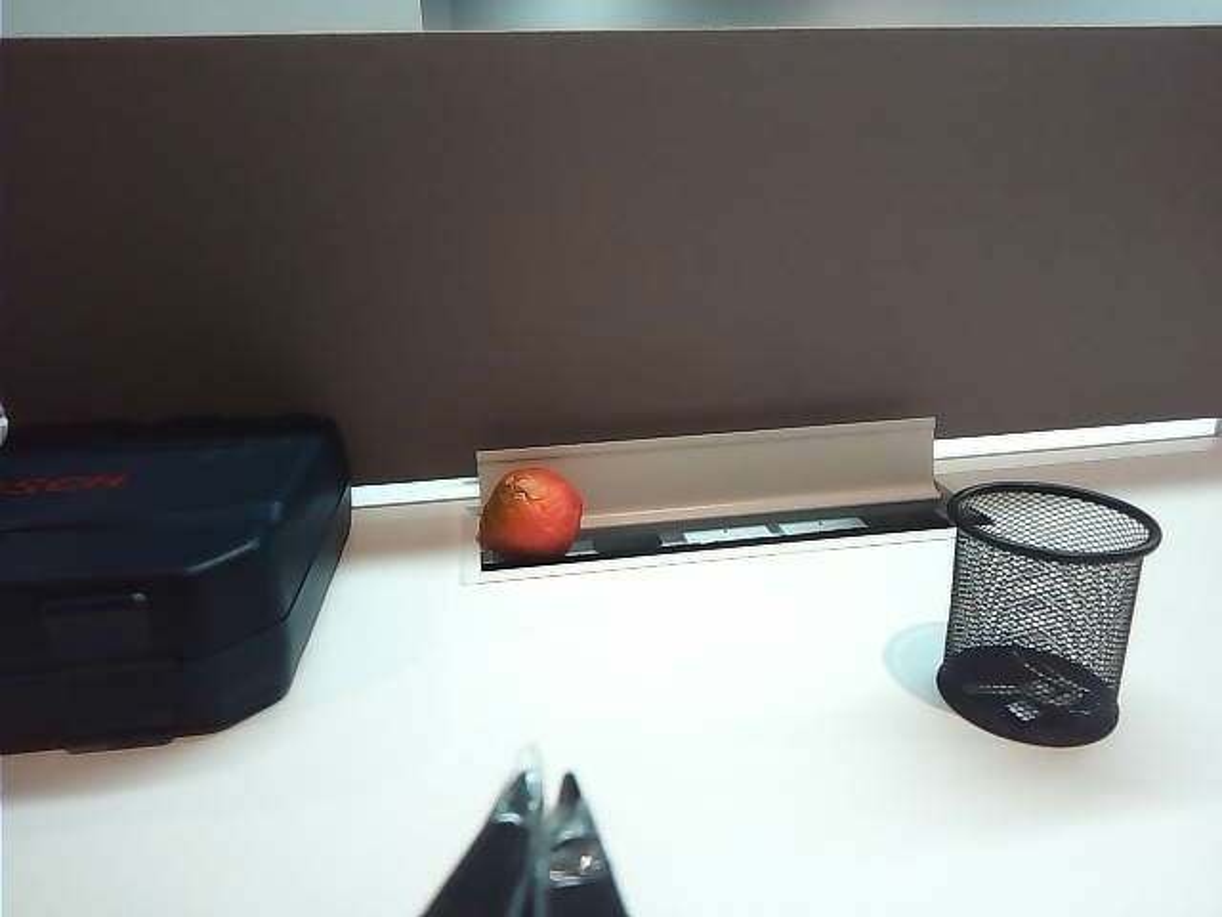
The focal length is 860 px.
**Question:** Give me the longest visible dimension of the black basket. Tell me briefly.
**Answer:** Physically, the black basket is about 5.1in in length.

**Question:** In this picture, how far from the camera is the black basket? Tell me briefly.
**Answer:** The z-distance from the camera to the black basket is 14.7in.

